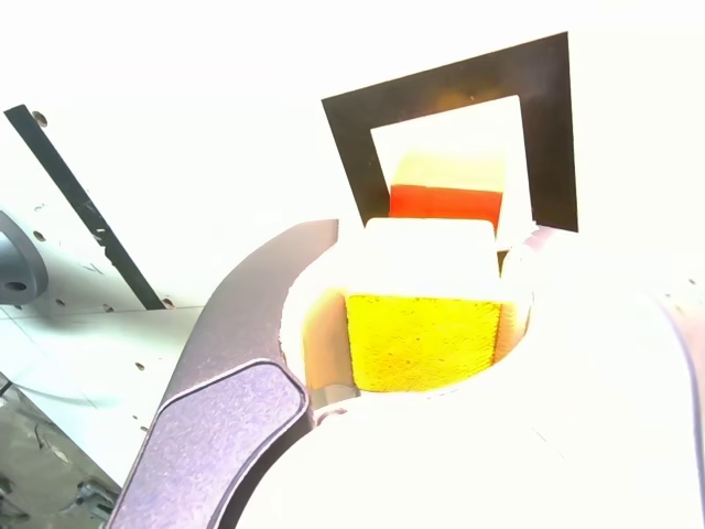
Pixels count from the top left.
Give me the range from the camera to the surface at (61, 191). The depth is 27.0 centimeters.
Where along the depth axis is the surface at (121, 49), counting from the camera? I'd say 20.1 centimeters.
The surface at (418, 155) or the surface at (47, 67), which one's closer? It's the surface at (418, 155).
Guess how far the surface at (423, 213) is from the lens. Around 15.8 centimeters.
Where along the depth axis is the surface at (405, 87), counting from the camera? Depth: 17.4 centimeters.
